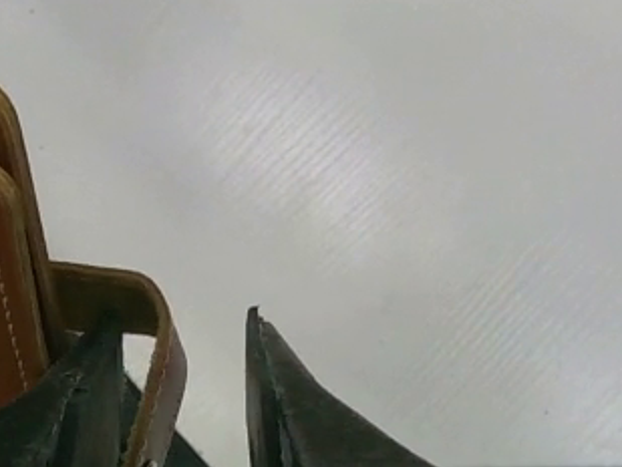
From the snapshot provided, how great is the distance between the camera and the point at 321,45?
458mm

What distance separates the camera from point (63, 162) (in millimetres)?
463

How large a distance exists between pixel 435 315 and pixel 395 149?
0.092 m

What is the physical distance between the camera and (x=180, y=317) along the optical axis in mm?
436

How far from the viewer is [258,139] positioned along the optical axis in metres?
0.451

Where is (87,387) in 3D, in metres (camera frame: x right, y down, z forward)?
(-0.031, 0.021, 0.106)

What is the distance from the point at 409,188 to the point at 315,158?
0.054 meters

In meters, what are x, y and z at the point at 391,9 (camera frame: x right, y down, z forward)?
(0.045, -0.127, 0.457)

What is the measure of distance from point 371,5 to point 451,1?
0.044 meters

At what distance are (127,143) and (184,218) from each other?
59 millimetres

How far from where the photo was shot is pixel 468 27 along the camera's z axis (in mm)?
450

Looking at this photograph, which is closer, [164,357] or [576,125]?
[164,357]

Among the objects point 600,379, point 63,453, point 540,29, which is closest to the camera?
point 63,453

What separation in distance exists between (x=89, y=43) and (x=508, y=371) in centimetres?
30.7

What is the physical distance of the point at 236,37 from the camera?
0.465 metres

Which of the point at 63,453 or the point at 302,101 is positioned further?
the point at 302,101

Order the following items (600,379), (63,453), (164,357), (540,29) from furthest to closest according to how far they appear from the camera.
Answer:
(540,29) > (600,379) > (164,357) > (63,453)

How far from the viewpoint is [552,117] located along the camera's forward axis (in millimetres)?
435

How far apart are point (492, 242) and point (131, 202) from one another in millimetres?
201

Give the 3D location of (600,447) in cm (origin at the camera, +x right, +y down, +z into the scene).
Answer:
(13.9, 10.4, 40.1)

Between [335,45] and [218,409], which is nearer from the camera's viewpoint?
[218,409]

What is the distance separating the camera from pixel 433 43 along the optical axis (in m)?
0.450

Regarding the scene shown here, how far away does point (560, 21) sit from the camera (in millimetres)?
444
